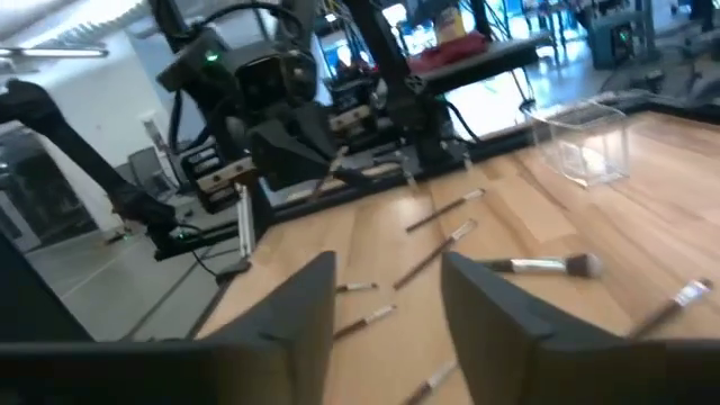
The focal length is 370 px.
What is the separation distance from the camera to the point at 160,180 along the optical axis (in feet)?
14.916

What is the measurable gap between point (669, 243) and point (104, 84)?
569.0cm

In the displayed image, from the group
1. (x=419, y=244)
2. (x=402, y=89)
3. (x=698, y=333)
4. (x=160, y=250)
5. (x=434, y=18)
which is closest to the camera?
(x=698, y=333)

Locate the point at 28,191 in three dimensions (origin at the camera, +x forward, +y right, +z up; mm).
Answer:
(4452, -4028, 169)

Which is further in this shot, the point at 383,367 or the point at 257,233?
the point at 257,233

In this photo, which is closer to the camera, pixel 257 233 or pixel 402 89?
pixel 402 89

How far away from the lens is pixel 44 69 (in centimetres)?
431.4

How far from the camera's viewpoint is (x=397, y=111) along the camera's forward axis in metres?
0.634

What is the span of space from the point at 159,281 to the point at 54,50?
3139 millimetres

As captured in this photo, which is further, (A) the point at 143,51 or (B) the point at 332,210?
(A) the point at 143,51

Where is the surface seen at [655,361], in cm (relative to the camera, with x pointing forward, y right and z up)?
(4.0, 3.3, -1.7)

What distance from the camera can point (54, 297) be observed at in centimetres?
203.3

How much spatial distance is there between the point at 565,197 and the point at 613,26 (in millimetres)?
4329

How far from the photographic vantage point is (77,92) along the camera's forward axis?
14.680 ft

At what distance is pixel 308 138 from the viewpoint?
0.305 metres

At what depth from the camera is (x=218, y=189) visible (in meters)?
0.316

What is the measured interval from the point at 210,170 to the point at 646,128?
0.627m

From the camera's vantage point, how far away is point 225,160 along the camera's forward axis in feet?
1.050

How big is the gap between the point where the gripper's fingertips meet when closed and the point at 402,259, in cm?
36.0

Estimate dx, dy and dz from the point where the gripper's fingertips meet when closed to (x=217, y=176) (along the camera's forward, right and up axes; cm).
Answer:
(20.1, -12.9, 4.3)

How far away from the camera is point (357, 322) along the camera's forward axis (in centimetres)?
37.6

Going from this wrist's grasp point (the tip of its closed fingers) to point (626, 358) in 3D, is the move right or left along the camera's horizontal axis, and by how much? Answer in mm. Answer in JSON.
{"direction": "right", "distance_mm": 22}

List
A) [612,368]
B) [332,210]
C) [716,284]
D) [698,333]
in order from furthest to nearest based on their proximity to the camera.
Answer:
[332,210] → [716,284] → [698,333] → [612,368]

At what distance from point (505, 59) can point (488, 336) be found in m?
1.040

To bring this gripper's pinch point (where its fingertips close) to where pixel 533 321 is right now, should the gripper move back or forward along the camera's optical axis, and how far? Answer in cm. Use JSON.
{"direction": "back", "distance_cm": 4.3}

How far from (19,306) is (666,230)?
2.587 meters

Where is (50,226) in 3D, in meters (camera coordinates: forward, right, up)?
(4.590, -3.884, -0.267)
